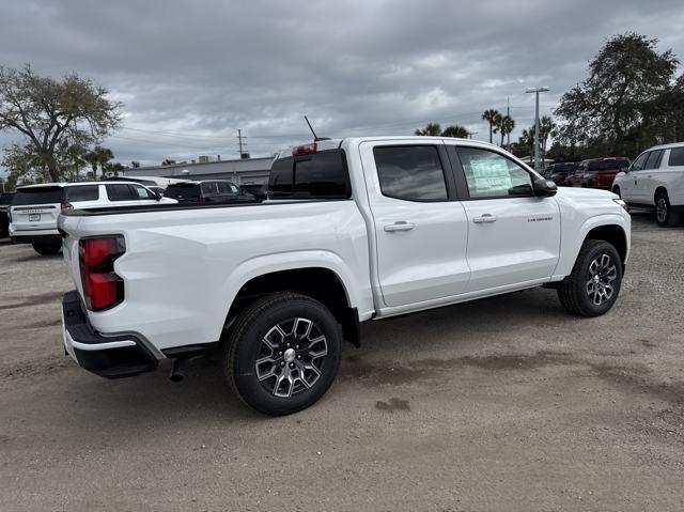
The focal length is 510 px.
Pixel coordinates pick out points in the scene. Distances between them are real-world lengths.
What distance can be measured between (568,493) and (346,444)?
1231mm

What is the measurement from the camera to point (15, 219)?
36.4ft

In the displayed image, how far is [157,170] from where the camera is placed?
55375 millimetres

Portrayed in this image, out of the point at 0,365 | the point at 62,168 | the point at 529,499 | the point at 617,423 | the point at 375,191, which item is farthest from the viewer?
the point at 62,168

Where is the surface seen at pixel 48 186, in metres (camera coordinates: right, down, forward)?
(-6.37, -1.51, 11.12)

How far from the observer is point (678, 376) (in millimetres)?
3850

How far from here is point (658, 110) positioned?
34500mm

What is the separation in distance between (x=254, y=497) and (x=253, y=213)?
5.41ft

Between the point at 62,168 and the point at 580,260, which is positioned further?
the point at 62,168

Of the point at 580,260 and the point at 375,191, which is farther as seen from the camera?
the point at 580,260

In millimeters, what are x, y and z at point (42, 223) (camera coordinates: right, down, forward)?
(-6444, -689, 11008)

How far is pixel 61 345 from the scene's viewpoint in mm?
5113

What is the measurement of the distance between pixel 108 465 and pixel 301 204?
1.96 m

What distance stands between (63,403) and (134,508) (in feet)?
5.28

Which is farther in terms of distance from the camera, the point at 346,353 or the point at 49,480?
the point at 346,353

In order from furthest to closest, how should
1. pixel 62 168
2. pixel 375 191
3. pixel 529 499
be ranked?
pixel 62 168 → pixel 375 191 → pixel 529 499

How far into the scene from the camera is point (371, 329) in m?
5.27

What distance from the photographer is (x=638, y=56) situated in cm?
3478

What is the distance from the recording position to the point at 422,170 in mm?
4230

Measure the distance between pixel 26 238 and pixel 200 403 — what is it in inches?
371

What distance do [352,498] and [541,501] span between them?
3.05ft

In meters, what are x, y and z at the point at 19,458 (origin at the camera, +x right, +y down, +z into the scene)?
(-1.94, 1.22, 3.09)

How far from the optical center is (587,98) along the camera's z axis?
36.8m
